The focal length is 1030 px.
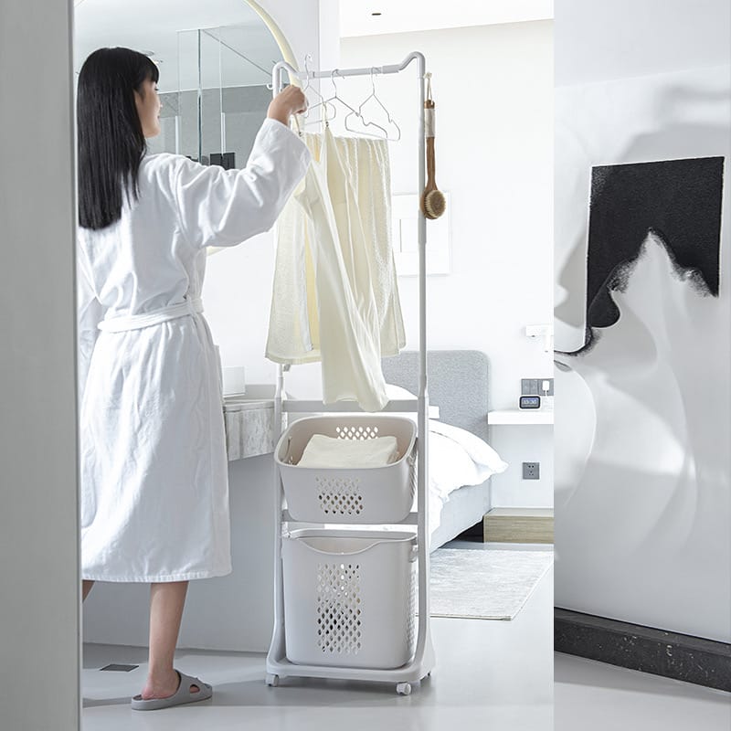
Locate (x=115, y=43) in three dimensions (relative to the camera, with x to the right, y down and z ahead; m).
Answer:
(-0.68, -0.87, 2.78)

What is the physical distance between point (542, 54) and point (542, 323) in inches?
49.8

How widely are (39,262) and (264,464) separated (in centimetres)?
158

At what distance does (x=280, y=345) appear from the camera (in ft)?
8.38

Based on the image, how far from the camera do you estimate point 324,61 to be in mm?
3035

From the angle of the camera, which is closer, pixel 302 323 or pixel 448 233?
pixel 302 323

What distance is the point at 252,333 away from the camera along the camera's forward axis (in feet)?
9.48

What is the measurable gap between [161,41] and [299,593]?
1.52m

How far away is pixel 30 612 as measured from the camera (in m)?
1.23

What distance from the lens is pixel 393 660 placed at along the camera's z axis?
241 centimetres

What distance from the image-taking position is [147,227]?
229 cm

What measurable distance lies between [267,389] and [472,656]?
0.91m

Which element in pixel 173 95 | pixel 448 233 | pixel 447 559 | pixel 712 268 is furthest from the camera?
pixel 448 233

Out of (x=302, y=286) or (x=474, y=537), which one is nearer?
(x=302, y=286)

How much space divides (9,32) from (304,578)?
1.59 meters

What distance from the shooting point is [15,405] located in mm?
1211

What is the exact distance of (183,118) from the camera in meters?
2.84

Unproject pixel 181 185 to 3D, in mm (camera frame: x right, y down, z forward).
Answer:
(-407, -397, 2270)

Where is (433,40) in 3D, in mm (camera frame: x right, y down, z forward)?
(332, -1583, 5000)

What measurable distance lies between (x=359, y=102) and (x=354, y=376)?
9.34 feet

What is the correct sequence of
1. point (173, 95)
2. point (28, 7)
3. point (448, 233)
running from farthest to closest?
point (448, 233) > point (173, 95) > point (28, 7)

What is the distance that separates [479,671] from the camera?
2525mm
